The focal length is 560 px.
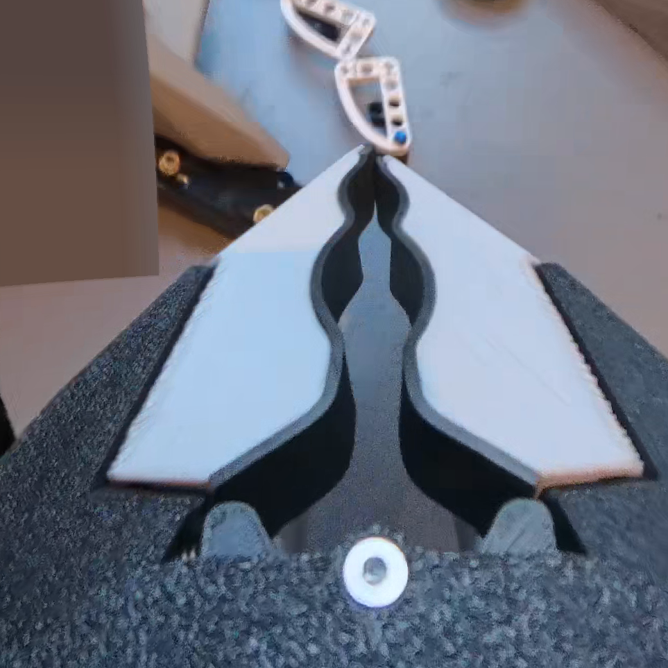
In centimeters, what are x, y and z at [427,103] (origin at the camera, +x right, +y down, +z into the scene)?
(3.6, -8.9, 19.9)

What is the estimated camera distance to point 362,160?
122 millimetres

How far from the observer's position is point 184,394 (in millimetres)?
78

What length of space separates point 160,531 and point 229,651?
16 mm

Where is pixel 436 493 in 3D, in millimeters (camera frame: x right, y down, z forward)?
(14, 20, 81)

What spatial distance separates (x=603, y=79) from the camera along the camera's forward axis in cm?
19.7

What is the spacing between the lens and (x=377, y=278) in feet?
0.606

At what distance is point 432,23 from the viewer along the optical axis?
0.206 meters

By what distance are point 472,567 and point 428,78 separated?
18.9 cm

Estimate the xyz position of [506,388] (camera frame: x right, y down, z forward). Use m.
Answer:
(0.023, 0.007, 0.076)

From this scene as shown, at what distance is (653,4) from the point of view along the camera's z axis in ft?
0.610

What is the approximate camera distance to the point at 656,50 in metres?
0.199

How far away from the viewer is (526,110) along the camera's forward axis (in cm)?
19.5

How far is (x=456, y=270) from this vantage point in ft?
0.307
